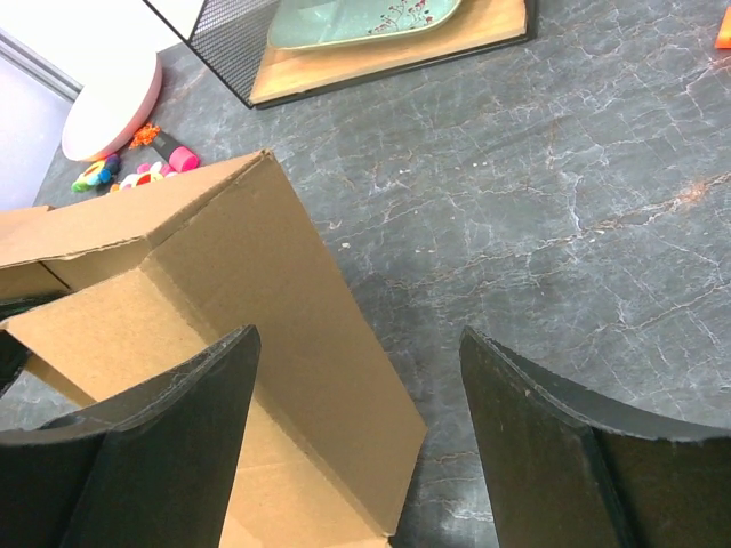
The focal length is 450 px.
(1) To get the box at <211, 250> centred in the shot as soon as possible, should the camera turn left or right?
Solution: left
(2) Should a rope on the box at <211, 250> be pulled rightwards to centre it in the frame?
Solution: yes
